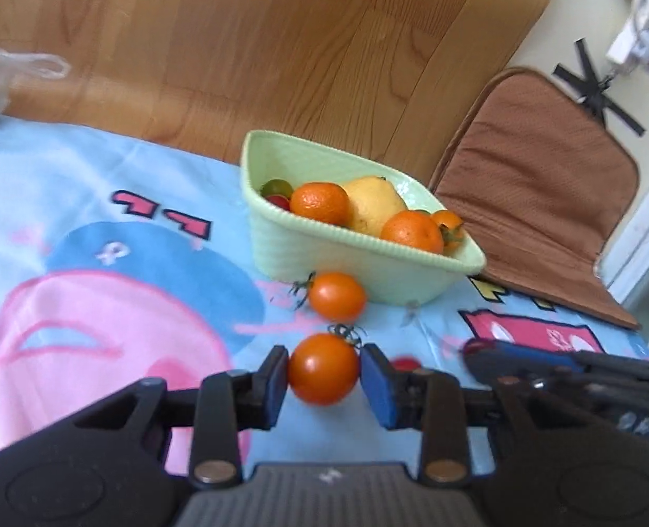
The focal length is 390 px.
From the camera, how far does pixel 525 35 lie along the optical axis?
0.345m

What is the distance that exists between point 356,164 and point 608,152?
401 millimetres

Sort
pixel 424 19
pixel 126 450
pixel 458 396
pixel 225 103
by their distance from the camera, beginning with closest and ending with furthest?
pixel 126 450
pixel 458 396
pixel 424 19
pixel 225 103

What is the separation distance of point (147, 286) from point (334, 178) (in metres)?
0.218

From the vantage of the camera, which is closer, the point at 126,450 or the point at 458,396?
the point at 126,450

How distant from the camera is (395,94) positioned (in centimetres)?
40.3

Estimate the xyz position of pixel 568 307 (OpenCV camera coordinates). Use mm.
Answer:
(278, 51, 383)

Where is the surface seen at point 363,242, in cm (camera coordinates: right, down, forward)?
(2.1, -1.1, 21.1)

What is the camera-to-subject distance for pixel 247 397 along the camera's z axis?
106mm

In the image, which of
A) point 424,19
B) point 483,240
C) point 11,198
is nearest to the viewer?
point 11,198

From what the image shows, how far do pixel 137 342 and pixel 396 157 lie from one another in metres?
0.372

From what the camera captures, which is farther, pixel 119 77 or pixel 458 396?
pixel 119 77

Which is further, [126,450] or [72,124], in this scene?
[72,124]

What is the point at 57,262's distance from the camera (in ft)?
0.588

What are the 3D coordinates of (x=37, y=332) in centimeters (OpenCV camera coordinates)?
(-13.2, 3.2, 14.3)

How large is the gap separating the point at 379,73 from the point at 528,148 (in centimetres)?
21.3

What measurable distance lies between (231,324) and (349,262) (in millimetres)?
76

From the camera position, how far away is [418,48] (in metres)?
0.365

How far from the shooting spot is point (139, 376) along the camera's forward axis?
152 mm

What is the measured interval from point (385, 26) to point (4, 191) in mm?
372

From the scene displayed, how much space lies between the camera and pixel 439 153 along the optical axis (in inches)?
17.71

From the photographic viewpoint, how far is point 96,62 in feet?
1.083

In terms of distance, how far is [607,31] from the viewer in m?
0.349
